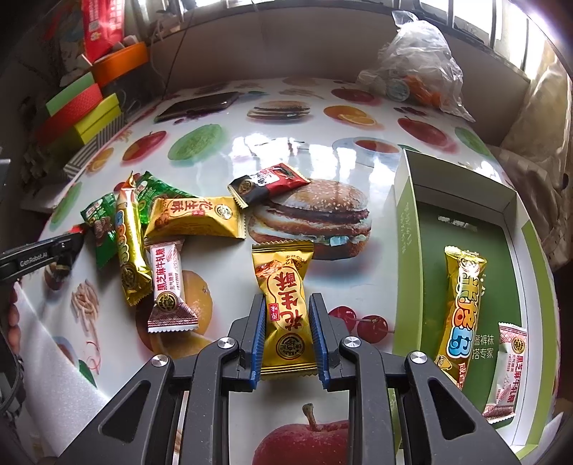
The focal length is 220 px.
Prompt: Could you tell me how far apart the spot at pixel (346, 72) and the spot at pixel (432, 347) really are?
Response: roughly 55.5 centimeters

Prompt: How far from the spot at pixel (236, 280) is the spot at pixel (236, 348)?
Response: approx 7.1 centimeters

Prompt: Looking at this photo, what's the depth of the spot at pixel (236, 348)?
Response: Estimated at 7.6 centimeters.

Prompt: Of the spot at pixel (432, 347) and the spot at pixel (445, 124), which has the smaller depth?
Response: It looks like the spot at pixel (432, 347) is nearer.

Prompt: Tell me the distance from the viewpoint to the spot at pixel (248, 279).
Response: Depth: 14.4 centimeters.

